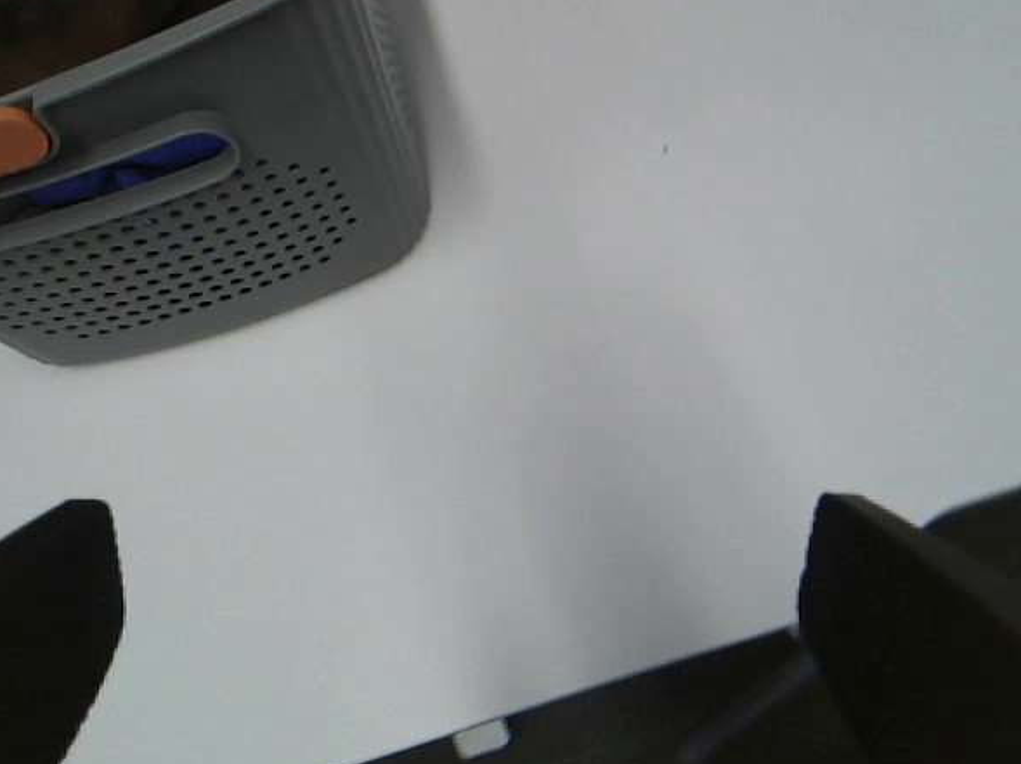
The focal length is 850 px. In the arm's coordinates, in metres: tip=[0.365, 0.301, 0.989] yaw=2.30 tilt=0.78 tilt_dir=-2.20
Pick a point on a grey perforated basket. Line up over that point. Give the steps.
Grey perforated basket: pixel (311, 205)
Going straight down, the gripper lands at: (580, 648)
Offset right in the image ≈ -0.104 m
Offset up in the image ≈ 0.180 m
Image right, in the arm's axes = (cos(yaw), sin(yaw)) = (cos(2.30), sin(2.30)) = (-0.666, 0.746)
Image up, in the arm's axes = (-sin(yaw), cos(yaw)) = (-0.746, -0.666)
Move = offset right × image right + offset up × image up = -0.104 × (-0.666, 0.746) + 0.180 × (-0.746, -0.666) = (-0.065, -0.197) m
Goal = tip + move = (0.365, 0.301) + (-0.065, -0.197) = (0.300, 0.104) m
Distance to move = √((-0.065)² + (-0.197)²) = 0.207 m
Lined up before moving (within 0.02 m)? 0.207 ≥ 0.02, so no
